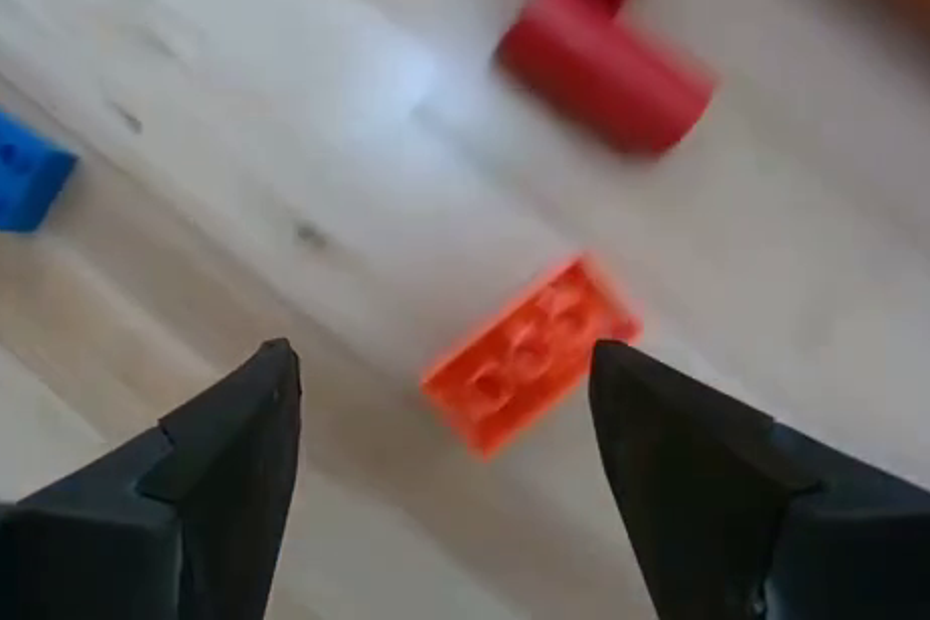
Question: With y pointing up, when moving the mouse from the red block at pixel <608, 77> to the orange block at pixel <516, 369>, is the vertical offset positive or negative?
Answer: negative

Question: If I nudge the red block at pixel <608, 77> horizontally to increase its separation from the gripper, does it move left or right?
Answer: right

